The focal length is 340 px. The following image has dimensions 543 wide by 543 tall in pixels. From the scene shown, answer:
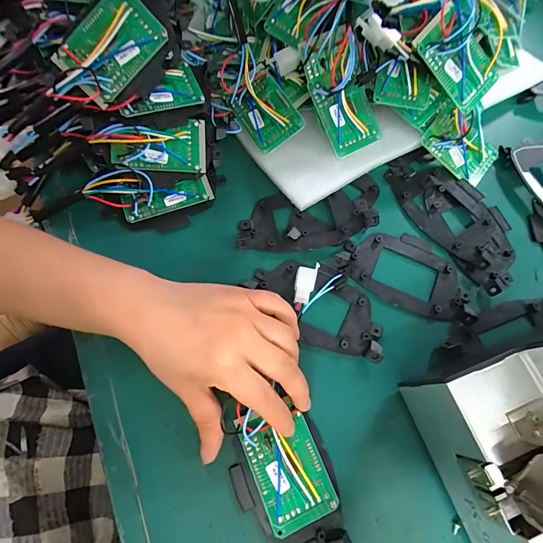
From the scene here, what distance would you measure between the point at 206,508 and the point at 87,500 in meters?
0.168

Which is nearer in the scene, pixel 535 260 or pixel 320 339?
pixel 320 339

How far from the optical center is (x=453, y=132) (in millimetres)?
340

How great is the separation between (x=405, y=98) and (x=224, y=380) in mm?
289

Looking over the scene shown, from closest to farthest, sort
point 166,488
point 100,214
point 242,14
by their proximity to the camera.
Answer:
point 166,488 < point 100,214 < point 242,14

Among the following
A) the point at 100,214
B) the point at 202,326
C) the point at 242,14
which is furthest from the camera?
the point at 242,14

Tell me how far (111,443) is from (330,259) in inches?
8.88

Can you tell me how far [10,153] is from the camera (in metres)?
0.314

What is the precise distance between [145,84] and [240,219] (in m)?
0.143

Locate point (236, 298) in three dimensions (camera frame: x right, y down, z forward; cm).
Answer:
(-2.6, 2.0, 25.4)

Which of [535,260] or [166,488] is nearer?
[166,488]

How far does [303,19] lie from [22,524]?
0.479 meters

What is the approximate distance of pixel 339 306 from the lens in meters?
0.297

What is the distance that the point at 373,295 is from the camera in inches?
11.89

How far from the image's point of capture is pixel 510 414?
19.6 cm

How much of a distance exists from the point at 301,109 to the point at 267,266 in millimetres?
168

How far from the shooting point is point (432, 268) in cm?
31.6

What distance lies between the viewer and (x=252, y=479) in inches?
9.77

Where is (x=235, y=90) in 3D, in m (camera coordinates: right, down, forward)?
(-0.035, -0.178, 0.339)

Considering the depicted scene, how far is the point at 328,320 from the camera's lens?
0.291 meters

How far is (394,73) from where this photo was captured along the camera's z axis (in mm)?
311

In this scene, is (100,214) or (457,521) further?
(100,214)

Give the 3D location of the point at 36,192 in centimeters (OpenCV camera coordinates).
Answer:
(-22.3, -7.4, 32.6)
